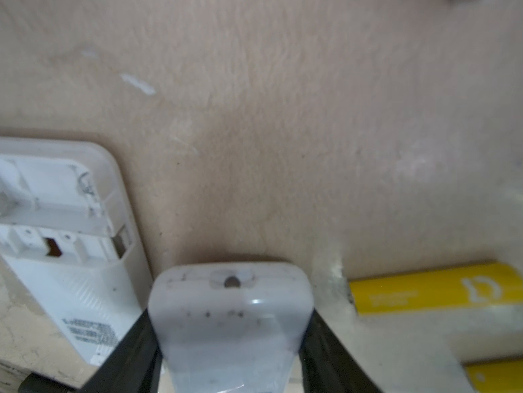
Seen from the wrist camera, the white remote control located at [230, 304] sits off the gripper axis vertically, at 2.8 centimetres up.
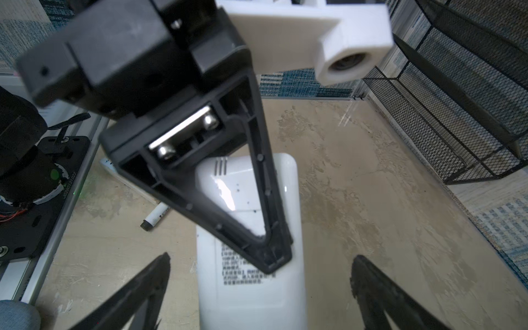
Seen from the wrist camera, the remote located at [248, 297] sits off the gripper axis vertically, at 0.5 centimetres down.
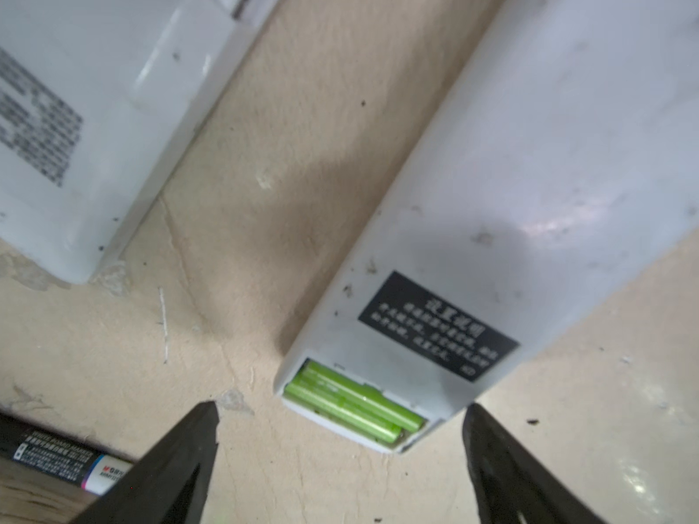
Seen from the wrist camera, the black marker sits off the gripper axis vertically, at 7.4 centimetres down.
